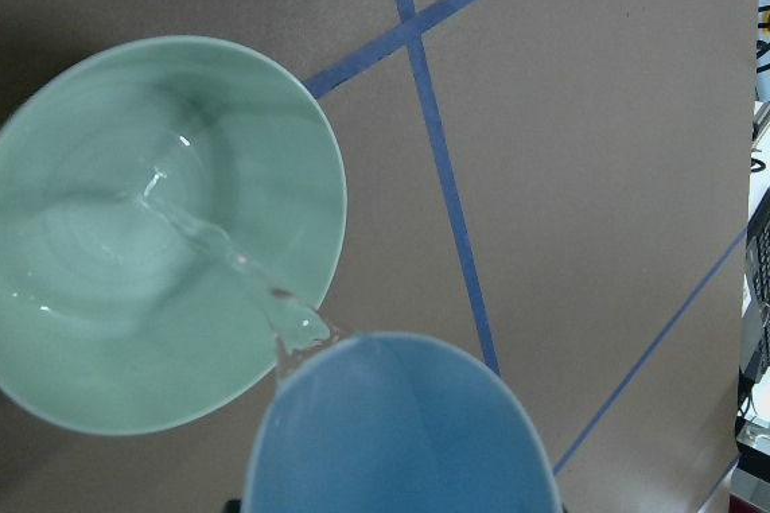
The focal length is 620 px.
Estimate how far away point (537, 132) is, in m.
0.36
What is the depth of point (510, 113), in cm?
34.4
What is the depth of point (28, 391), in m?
0.17
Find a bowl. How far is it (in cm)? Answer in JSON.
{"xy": [113, 330], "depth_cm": 21.4}
